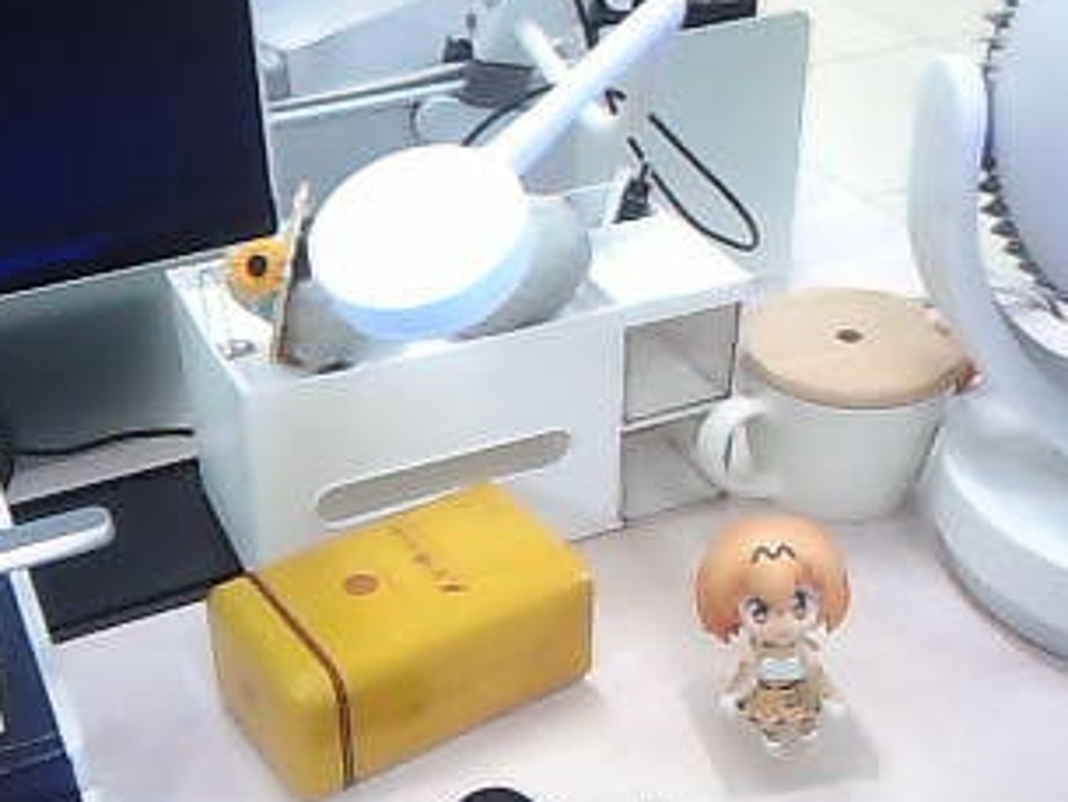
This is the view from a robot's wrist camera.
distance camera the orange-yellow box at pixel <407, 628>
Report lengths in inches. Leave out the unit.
23.7
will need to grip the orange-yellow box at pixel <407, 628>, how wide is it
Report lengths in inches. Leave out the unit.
3.6
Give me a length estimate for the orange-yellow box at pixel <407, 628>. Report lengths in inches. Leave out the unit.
6.0
